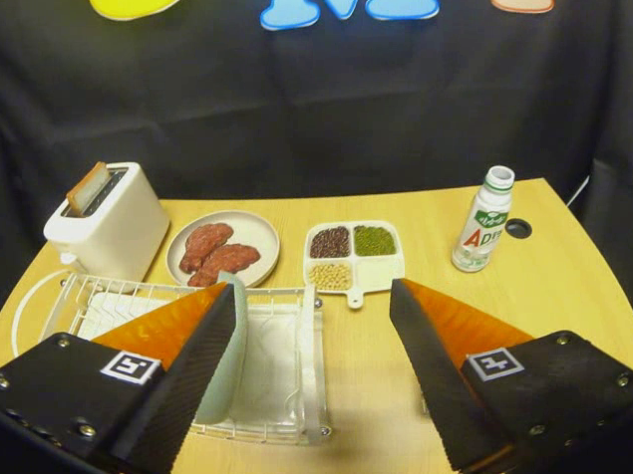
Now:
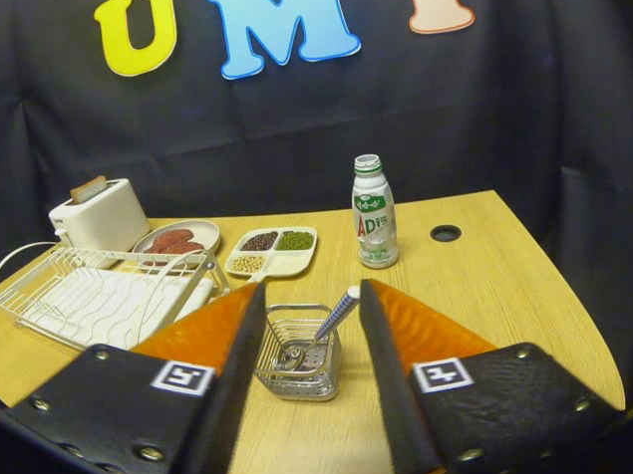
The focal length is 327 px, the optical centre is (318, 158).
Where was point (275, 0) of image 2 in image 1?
out of view
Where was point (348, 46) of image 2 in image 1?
[425, 8]
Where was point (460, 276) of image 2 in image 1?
[540, 277]
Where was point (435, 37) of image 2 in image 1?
[513, 16]
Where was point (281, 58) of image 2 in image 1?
[343, 10]
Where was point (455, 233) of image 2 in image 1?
[526, 228]
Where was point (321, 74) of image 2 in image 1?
[387, 36]
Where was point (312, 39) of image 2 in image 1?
out of view
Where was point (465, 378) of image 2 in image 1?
on the gripper
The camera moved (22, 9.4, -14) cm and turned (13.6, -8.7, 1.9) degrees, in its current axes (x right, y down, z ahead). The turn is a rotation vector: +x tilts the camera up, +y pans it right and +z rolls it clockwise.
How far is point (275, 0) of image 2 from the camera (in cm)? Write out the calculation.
Same point in image 1: out of view, so can't triangulate
Estimated depth ≈ 72.4 cm
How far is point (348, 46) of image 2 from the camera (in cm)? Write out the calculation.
Same point in image 1: (425, 8)
Lens distortion: too large to triangulate
Estimated depth ≈ 73.8 cm
